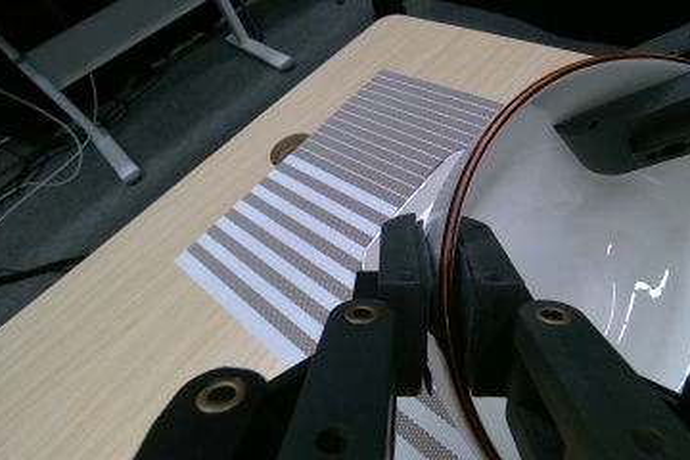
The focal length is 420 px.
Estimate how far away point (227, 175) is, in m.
0.430
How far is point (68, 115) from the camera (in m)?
1.684
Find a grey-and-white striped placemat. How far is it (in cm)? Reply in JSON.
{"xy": [273, 259], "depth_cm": 35.0}
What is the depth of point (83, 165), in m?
1.685
